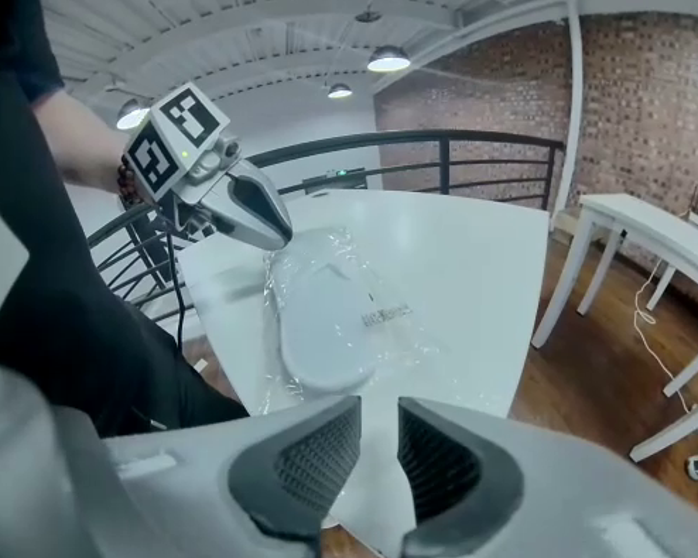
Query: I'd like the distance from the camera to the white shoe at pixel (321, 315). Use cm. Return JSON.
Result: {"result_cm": 22.3}
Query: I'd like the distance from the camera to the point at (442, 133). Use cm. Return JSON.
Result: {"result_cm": 117.8}
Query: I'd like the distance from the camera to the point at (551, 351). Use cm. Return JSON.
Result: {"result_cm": 75.7}
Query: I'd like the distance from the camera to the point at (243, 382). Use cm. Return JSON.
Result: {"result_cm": 17.0}
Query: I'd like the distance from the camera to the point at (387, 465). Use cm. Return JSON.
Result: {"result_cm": 9.9}
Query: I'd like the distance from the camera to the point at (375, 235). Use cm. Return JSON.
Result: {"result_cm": 37.7}
